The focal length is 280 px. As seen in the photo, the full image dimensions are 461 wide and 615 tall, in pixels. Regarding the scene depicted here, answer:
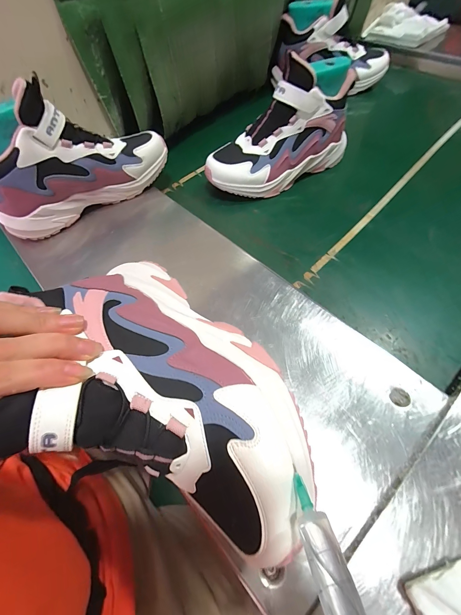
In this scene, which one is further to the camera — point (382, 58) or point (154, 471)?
point (382, 58)

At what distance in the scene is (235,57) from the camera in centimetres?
56.3

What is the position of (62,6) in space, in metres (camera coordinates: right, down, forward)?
(-0.220, -0.392, 0.364)

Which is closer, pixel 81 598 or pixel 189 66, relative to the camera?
pixel 81 598

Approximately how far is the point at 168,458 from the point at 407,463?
203 mm

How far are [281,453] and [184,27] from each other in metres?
0.642

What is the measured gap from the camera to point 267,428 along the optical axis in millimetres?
172

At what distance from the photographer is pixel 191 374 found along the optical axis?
0.629ft

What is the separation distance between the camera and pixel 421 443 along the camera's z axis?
24.7 cm

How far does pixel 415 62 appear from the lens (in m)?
0.721

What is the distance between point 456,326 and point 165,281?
1.169 feet

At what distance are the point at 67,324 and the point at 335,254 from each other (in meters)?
0.365

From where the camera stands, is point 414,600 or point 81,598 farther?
point 81,598

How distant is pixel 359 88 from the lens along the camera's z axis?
66.6 cm

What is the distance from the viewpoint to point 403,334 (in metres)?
0.342

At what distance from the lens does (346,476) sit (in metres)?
0.239

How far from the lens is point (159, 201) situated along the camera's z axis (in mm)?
489

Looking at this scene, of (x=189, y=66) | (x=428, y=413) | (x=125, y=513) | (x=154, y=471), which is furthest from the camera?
(x=189, y=66)

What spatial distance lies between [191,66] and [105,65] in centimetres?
15.3

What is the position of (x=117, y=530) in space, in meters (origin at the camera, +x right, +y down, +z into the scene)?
(-0.130, 0.256, 0.320)

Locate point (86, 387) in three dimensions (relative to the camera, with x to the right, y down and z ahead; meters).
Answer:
(-0.092, 0.051, 0.178)

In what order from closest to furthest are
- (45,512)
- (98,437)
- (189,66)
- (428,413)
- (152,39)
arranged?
(98,437) < (45,512) < (428,413) < (152,39) < (189,66)

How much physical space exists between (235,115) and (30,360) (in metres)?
0.711
